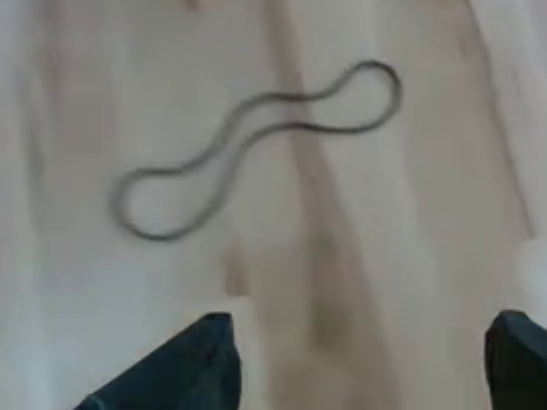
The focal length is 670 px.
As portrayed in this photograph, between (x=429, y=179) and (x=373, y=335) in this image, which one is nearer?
(x=373, y=335)

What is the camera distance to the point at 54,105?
31.7 cm

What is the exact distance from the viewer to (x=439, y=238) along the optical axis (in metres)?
0.319

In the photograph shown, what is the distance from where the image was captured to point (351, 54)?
0.341m

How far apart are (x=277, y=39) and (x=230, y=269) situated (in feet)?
0.389

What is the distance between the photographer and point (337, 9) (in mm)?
347

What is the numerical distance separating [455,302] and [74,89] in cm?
20.5

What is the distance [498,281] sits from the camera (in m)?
0.316

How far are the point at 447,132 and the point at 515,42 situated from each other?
0.222 feet

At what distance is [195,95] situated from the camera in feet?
1.068

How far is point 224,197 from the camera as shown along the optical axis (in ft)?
1.027

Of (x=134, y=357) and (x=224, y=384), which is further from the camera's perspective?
(x=134, y=357)

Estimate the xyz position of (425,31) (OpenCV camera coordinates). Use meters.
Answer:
(0.079, -0.090, 0.349)

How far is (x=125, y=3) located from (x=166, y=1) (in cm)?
2.0

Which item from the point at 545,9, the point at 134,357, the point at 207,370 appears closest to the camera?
the point at 207,370

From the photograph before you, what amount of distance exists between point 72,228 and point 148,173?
4.2 centimetres

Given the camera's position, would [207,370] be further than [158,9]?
No

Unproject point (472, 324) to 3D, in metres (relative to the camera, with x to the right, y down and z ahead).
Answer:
(0.094, 0.057, 0.309)

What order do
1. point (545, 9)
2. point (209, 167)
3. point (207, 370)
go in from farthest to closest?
point (545, 9)
point (209, 167)
point (207, 370)

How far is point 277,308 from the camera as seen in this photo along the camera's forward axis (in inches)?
11.87

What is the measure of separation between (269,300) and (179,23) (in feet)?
0.469

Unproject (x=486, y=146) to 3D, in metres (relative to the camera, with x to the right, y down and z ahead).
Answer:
(0.108, -0.029, 0.335)

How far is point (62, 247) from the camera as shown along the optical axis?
0.299m
